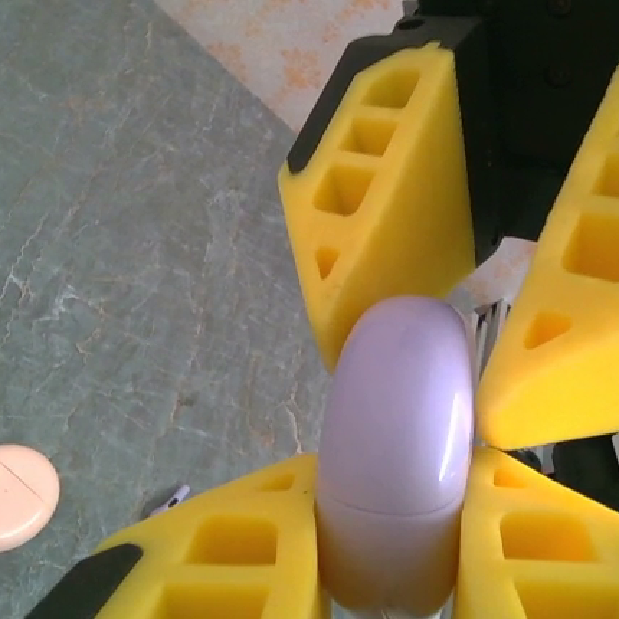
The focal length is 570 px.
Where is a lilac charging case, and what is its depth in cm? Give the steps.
Pixel: (398, 416)
Edges: (320, 447), (470, 461)
Size in the image = sqrt((470 - 320)**2 + (461 - 447)**2) = 151 px
Real size ~ 1.9 cm
Depth = focal length * real size / size in the image = 570 * 1.9 / 151 = 7.2 cm
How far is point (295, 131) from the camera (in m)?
0.712
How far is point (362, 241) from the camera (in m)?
0.097
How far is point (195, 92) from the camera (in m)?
0.561
